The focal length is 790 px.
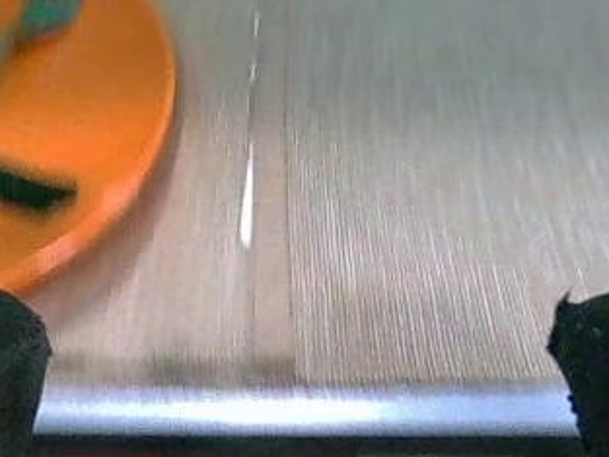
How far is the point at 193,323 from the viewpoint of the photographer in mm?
223

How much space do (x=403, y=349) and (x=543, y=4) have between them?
0.632ft

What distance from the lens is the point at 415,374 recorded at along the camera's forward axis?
0.695 feet

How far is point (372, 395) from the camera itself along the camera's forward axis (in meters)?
0.208

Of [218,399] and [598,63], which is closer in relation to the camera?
[218,399]

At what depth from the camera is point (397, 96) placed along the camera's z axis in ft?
0.976

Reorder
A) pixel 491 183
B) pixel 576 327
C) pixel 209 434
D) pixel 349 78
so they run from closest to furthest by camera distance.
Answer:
pixel 576 327 < pixel 209 434 < pixel 491 183 < pixel 349 78

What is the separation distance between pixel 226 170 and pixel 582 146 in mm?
120

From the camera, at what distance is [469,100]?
0.296 meters

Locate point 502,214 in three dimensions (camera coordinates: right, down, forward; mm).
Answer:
(61, -4, 253)

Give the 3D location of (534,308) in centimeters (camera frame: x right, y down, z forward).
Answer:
(6.3, 2.3, 22.7)

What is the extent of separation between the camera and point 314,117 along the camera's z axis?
0.288m

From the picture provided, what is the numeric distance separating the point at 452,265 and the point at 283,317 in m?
0.053

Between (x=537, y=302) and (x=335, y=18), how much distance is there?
16.2 cm

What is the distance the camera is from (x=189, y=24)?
0.334 m

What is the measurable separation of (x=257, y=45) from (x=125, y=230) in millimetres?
112

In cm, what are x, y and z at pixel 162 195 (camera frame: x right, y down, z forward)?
(-4.7, -1.0, 25.9)

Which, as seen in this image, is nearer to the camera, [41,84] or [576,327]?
[576,327]

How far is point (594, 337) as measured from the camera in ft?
0.305

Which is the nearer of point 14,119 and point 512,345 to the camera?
point 512,345

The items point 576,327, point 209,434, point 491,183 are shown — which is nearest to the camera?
point 576,327

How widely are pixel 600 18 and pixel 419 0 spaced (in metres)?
0.073

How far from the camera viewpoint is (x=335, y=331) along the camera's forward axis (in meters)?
0.221
